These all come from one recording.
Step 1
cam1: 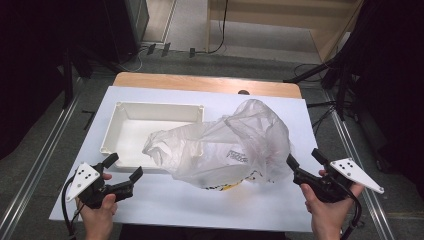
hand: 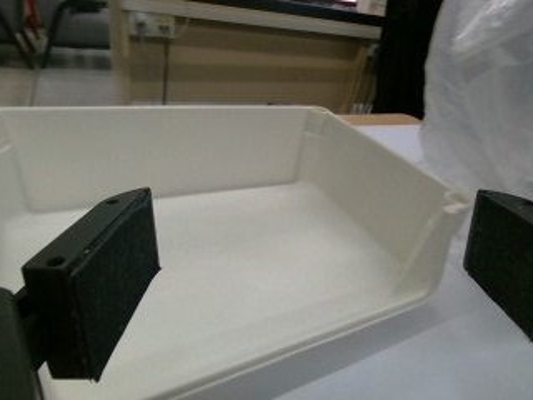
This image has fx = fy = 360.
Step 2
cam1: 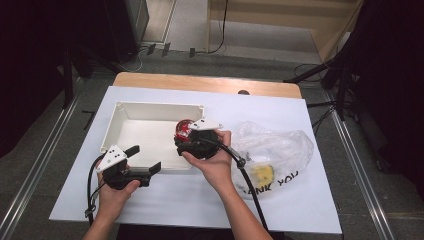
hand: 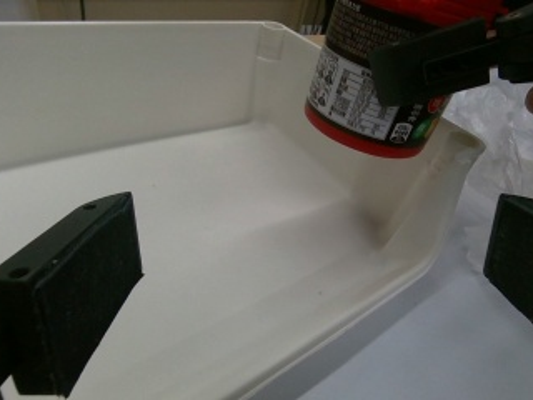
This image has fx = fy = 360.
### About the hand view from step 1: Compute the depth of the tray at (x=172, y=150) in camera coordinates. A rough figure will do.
13 inches.

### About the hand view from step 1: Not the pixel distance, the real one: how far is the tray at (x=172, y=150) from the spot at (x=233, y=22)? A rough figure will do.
56 inches.

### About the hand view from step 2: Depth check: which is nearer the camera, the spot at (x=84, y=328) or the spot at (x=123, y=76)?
The spot at (x=84, y=328).

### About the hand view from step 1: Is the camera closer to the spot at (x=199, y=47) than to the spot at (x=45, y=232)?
No.

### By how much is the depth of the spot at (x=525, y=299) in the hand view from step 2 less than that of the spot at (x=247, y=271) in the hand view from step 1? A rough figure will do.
8 inches.

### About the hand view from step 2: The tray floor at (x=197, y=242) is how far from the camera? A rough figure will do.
8 inches.

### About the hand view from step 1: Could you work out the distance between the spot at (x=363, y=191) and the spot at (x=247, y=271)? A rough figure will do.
5 inches.

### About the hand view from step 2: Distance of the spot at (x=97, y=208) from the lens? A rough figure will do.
3 inches.

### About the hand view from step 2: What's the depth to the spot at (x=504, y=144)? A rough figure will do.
9 inches.

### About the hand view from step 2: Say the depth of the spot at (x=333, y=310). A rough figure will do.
7 inches.

